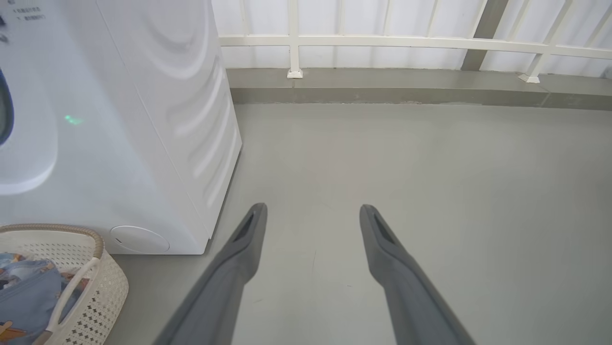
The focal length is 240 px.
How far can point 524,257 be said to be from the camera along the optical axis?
0.449 metres

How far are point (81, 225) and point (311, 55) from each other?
38.12 inches

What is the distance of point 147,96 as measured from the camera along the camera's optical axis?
0.301 metres

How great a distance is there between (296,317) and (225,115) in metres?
0.478

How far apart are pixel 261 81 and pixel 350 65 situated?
413 mm

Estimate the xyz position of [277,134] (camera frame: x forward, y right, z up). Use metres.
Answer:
(0.794, -0.096, 0.125)

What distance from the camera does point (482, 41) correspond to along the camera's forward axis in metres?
0.886

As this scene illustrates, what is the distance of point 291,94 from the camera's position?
920 mm

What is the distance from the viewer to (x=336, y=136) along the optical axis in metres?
0.777

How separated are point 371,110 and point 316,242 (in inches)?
23.37

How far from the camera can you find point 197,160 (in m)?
0.443

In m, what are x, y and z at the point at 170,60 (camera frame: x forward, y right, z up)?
(0.346, -0.205, 0.168)

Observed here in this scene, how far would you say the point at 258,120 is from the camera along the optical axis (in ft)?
2.816

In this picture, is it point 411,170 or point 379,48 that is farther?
point 379,48

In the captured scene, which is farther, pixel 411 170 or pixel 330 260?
pixel 411 170

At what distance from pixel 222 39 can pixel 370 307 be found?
94.3cm

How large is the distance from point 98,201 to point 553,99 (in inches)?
57.96

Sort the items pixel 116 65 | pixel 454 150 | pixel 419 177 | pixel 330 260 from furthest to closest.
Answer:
pixel 454 150, pixel 419 177, pixel 330 260, pixel 116 65

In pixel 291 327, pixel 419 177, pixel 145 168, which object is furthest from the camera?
pixel 419 177

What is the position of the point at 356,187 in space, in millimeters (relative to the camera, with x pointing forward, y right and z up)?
(610, 132, -41)

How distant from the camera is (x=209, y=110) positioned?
492 mm

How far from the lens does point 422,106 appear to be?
0.904 metres
